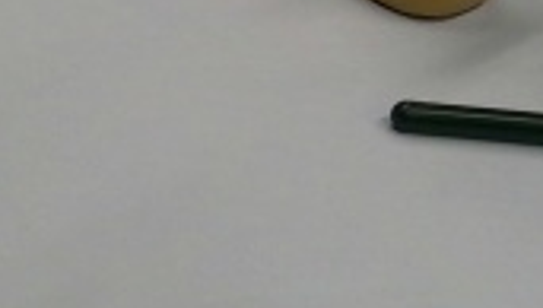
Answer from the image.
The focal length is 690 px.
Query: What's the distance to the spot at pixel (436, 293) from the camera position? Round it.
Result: 0.21 m.
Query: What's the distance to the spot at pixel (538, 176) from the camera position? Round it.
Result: 0.27 m.
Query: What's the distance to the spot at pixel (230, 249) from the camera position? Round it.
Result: 0.21 m.
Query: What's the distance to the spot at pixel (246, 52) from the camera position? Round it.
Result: 0.30 m.
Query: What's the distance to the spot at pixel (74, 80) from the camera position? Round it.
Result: 0.27 m.
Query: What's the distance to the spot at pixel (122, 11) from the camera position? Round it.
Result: 0.31 m.
